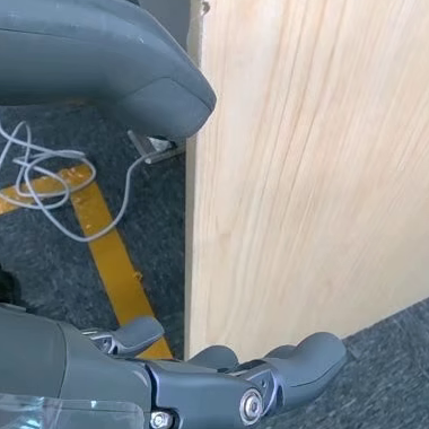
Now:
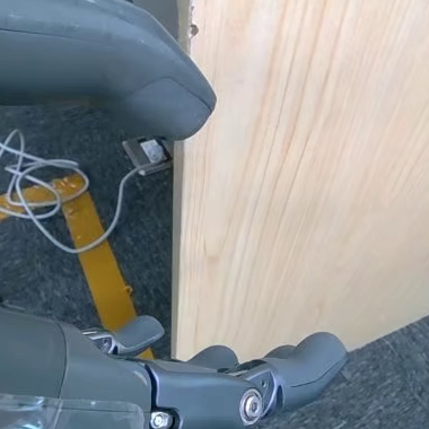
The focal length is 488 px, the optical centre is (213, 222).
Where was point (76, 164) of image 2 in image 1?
[83, 154]
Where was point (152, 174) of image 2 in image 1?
[158, 162]
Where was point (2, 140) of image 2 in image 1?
[10, 132]
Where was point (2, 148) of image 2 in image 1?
[10, 140]
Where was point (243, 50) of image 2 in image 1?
[252, 26]
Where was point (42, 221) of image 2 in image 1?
[51, 211]
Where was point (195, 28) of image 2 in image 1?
[207, 6]
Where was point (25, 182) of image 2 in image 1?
[33, 173]
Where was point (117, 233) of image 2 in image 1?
[126, 220]
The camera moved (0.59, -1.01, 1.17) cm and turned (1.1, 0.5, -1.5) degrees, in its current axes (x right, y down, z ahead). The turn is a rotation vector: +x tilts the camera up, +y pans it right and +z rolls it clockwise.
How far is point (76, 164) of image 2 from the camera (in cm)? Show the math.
In image 1: (83, 154)
Lens distortion: small
Without the rotation = (83, 154) rotated by (-1.1, -0.5, 1.5) degrees = (80, 160)
Disparity in x = 80 - 76 = 4 px, too small to triangulate
Depth by eye ≈ 103.6 cm
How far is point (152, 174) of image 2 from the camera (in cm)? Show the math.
In image 1: (158, 162)
Lens distortion: small
Without the rotation = (158, 162) rotated by (-1.1, -0.5, 1.5) degrees = (155, 170)
Disparity in y = 170 - 174 = -4 px, too small to triangulate
Depth by eye ≈ 105.7 cm
